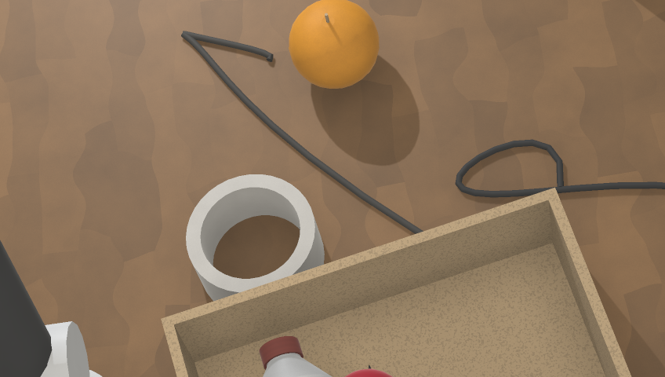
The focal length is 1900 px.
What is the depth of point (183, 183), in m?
1.51
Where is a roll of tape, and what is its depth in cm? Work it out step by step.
Location: (239, 207)
Edges: (187, 251), (311, 210)
Span in pixels = √((311 − 187)² + (251 − 210)²) = 131 px
Actual span ≈ 9.8 cm
Distance from the camera = focal length × actual span / span in pixels = 1900 × 9.8 / 131 = 142.1 cm
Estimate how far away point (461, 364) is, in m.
1.40
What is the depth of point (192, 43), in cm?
156.1
